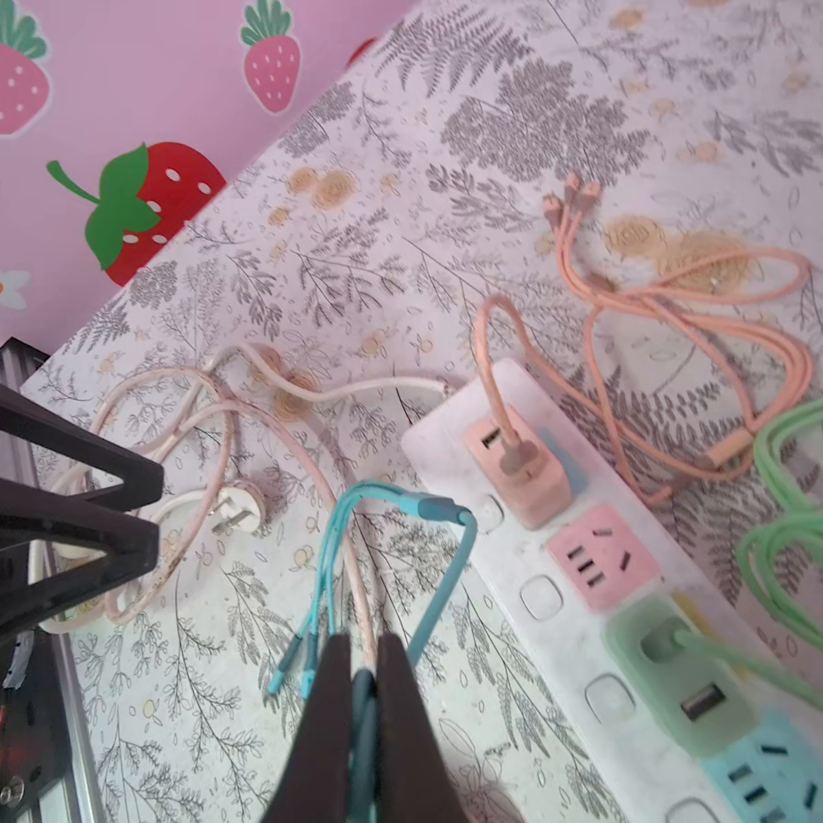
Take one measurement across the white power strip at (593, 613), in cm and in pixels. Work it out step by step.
Actual size ≈ 7.6 cm
Edges: (529, 654), (687, 556)
Size in the image = √((687 - 529)² + (654 - 556)²) = 186 px
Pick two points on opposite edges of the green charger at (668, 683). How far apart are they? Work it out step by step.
Actual size ≈ 2.4 cm
Edges: (643, 701), (708, 655)
Size in the image = √((708 - 643)² + (701 - 655)²) = 80 px
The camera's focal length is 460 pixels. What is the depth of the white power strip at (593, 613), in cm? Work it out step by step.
Distance from the camera = focal length · actual size / size in the image = 460 · 7.6 / 186 = 18.8 cm
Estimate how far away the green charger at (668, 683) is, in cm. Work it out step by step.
Distance from the camera = focal length · actual size / size in the image = 460 · 2.4 / 80 = 13.8 cm
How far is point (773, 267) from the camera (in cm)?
24.7
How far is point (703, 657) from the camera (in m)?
0.144
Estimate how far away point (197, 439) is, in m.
0.360
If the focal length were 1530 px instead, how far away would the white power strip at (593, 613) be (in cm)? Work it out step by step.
Distance from the camera = focal length · actual size / size in the image = 1530 · 7.6 / 186 = 62.5 cm
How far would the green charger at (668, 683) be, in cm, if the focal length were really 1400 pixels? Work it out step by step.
Distance from the camera = focal length · actual size / size in the image = 1400 · 2.4 / 80 = 42.0 cm
